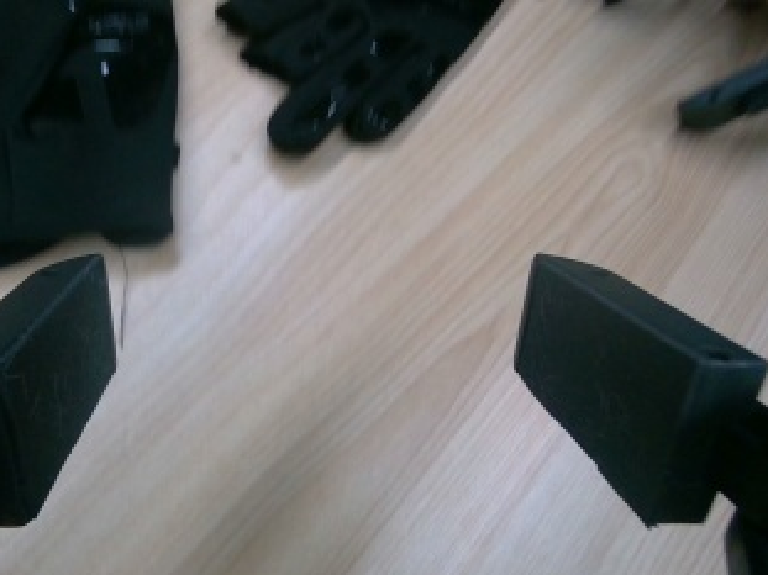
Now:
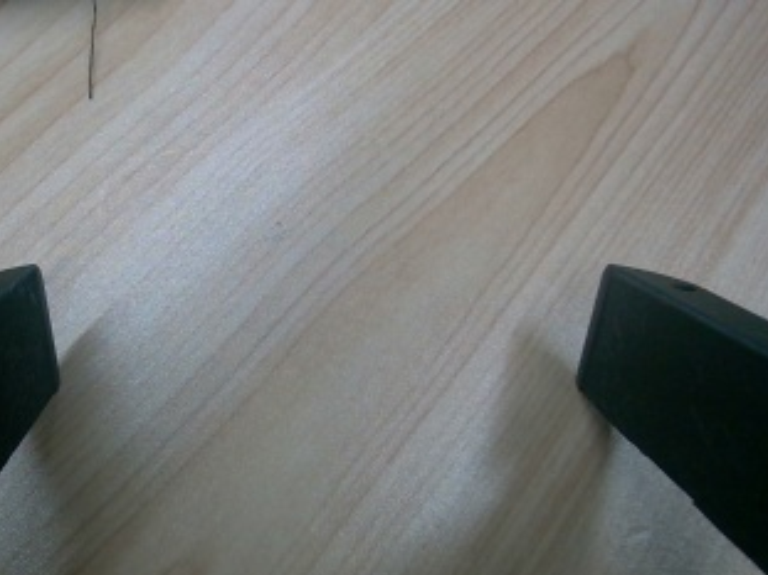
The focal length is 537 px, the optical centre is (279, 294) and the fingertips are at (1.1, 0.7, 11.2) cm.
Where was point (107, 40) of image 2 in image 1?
[133, 301]
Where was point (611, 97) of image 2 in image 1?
[472, 365]
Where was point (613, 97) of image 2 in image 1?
[474, 365]
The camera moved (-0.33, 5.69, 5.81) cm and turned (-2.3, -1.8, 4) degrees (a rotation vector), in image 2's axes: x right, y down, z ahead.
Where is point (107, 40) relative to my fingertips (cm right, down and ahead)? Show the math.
Same point in image 1: (133, 301)
Lens distortion: small
With the camera's turn undone = (133, 301) rotated by (2.3, 1.8, -4) degrees = (151, 289)
Shift in y = 289 − 40 = 249 px
Pixels from centre = 289 − 294 = -5 px
Depth = (focal length × move down − pixels from centre × move ahead) ÷ shift = (537 × 5.69 − (-5) × 5.81) ÷ 249 = (3055.53 − (-29.05)) ÷ 249 = 3084.58 ÷ 249 = 12.4 cm
Right of the camera = (x − centre x) × depth ÷ focal length = (107 − 279) × 12.4 ÷ 537 = -4.0 cm
Down from the camera = (y − centre y) × depth ÷ focal length = (40 − 294) × 12.4 ÷ 537 = -5.9 cm
From the fingertips = (right, down, depth) − fingertips = (-4.0, -5.9, 12.4) − (1.1, 0.7, 11.2) = (-5.1, -6.6, 1.2) cm
Between the fingers? no
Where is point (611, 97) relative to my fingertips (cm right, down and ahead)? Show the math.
Same point in image 1: (472, 365)
Lens distortion: small
With the camera's turn undone = (472, 365) rotated by (2.3, 1.8, -4) degrees = (494, 330)
Shift in y = 330 − 97 = 233 px
Pixels from centre = 330 − 294 = 36 px
Depth = (focal length × move down − pixels from centre × move ahead) ÷ shift = (537 × 5.69 − 36 × 5.81) ÷ 233 = (3055.53 − 209.16) ÷ 233 = 2846.37 ÷ 233 = 12.2 cm
Right of the camera = (x − centre x) × depth ÷ focal length = (611 − 279) × 12.2 ÷ 537 = 7.5 cm
Down from the camera = (y − centre y) × depth ÷ focal length = (97 − 294) × 12.2 ÷ 537 = -4.5 cm
From the fingertips = (right, down, depth) − fingertips = (7.5, -4.5, 12.2) − (1.1, 0.7, 11.2) = (6.4, -5.2, 1.0) cm
Between the fingers? no
